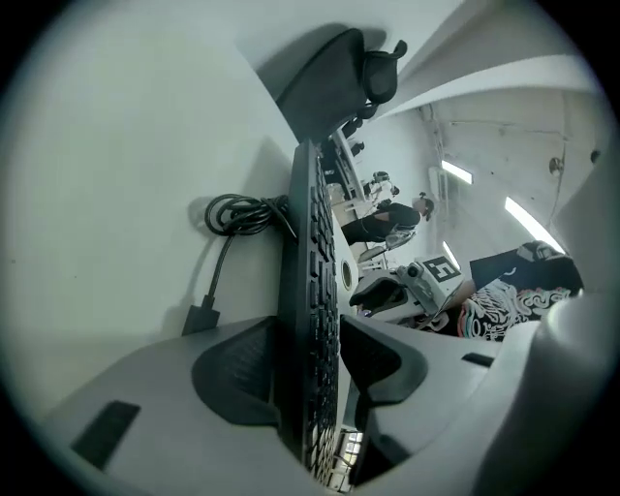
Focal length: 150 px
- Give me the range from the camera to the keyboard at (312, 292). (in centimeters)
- 9.5 cm
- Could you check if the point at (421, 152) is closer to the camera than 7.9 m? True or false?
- True
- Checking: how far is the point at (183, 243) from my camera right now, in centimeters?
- 6.8 cm
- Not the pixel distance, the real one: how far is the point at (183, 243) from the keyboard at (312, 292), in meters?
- 0.085 m
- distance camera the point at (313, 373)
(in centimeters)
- 7.4 cm
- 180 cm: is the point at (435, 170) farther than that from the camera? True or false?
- True
